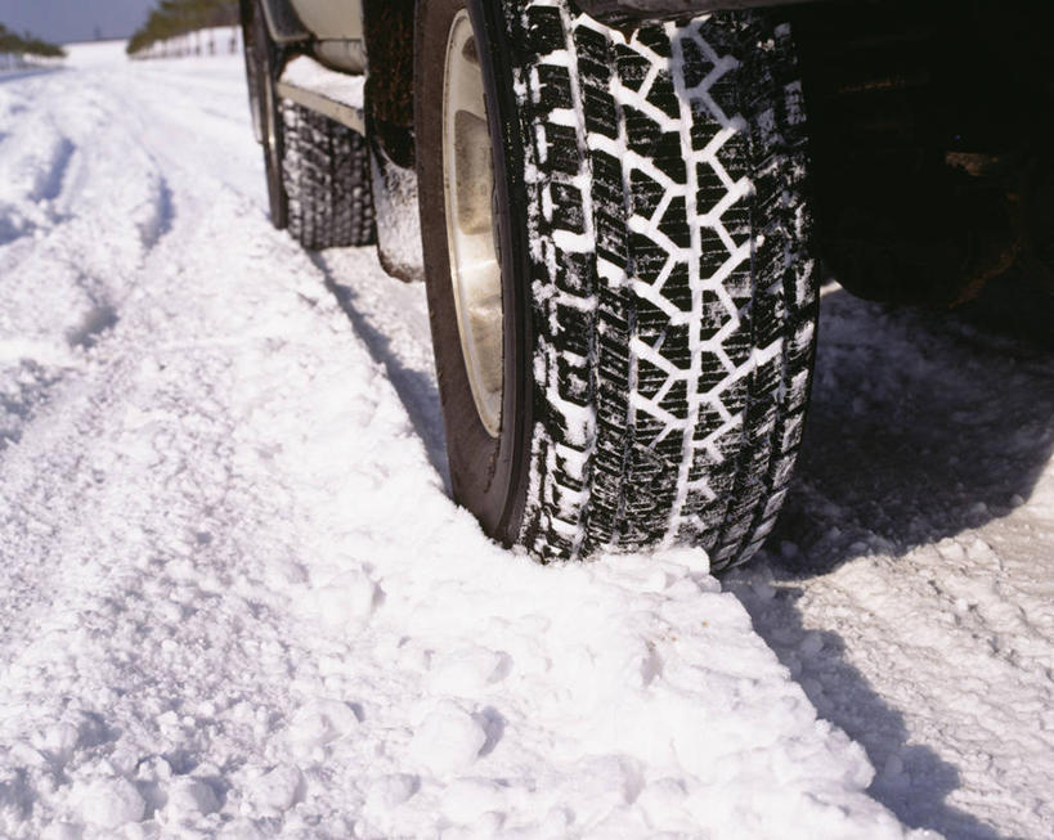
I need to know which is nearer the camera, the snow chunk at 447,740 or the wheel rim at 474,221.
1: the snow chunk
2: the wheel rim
1
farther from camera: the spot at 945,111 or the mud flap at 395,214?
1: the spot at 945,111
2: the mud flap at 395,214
2
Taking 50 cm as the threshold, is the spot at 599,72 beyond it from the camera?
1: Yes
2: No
1
